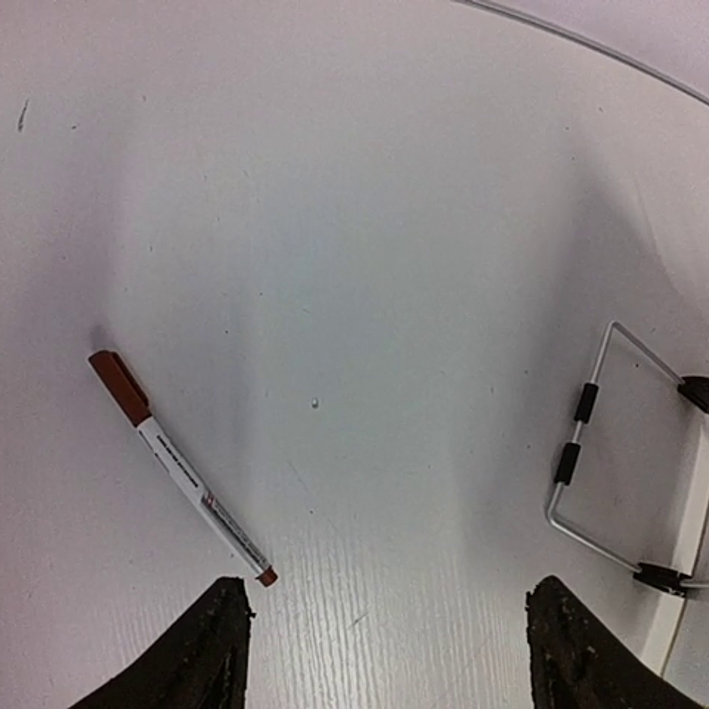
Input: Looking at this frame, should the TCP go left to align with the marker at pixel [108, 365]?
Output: yes
